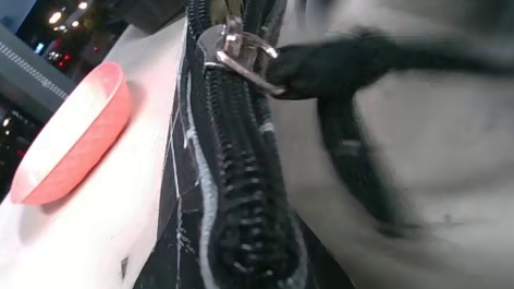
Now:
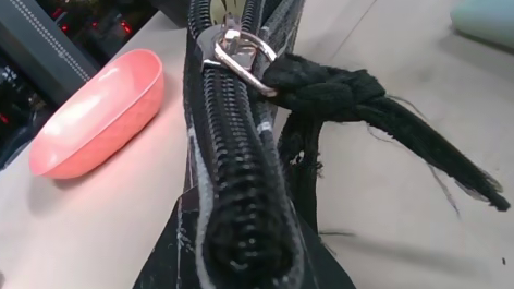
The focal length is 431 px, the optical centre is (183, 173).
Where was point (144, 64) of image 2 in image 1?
[108, 77]
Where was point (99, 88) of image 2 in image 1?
[72, 108]
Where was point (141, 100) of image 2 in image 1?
[105, 112]
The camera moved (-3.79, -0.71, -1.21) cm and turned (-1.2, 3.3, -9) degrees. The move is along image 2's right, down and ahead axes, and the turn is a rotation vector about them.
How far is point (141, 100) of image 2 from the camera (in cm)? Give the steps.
Match in image 1: (105, 112)
Lens distortion: small
Corrected for the turn = (105, 112) rotated by (1.2, -3.3, 9) degrees = (90, 88)
Disparity in x = 90 − 141 = -51 px
Pixels from centre = 90 − 183 = -93 px
Depth = (focal length × move right − pixels from centre × move ahead) ÷ disparity = (431 × (-3.79) − (-93) × (-1.21)) ÷ (-51) = (-1633.49 − 112.53) ÷ (-51) = -1746.02 ÷ (-51) = 34.2 cm
